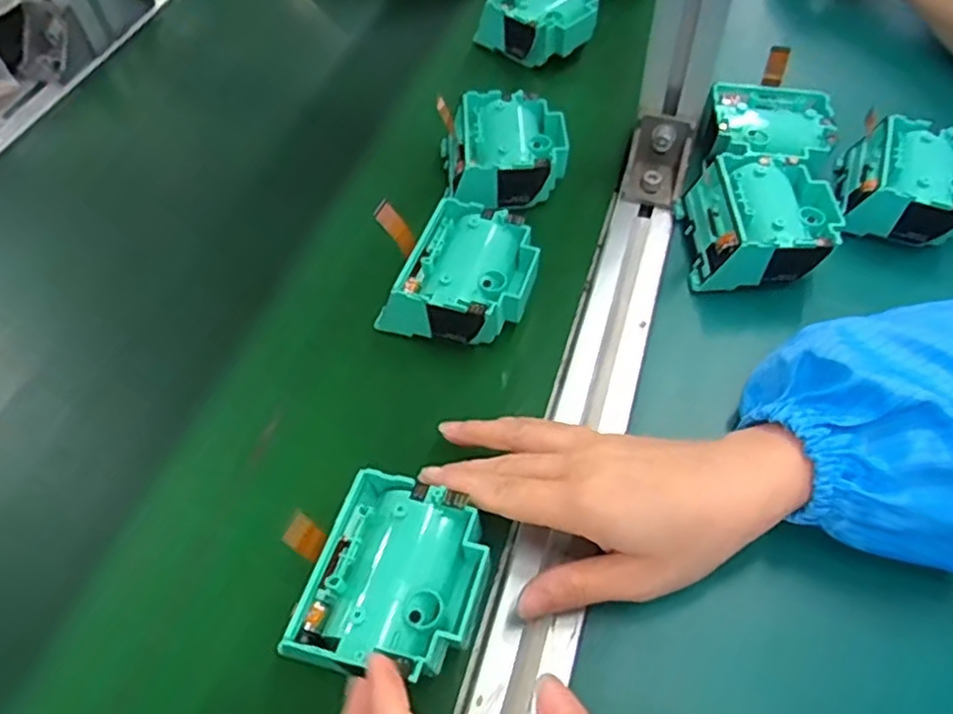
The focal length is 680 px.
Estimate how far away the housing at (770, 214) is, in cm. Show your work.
Edges: (680, 222), (843, 222)
True size ≈ 9.5 cm
Apparent size = 843 - 680 = 163 px
Distance = focal length * true size / apparent size = 680 * 9.5 / 163 = 39.6 cm
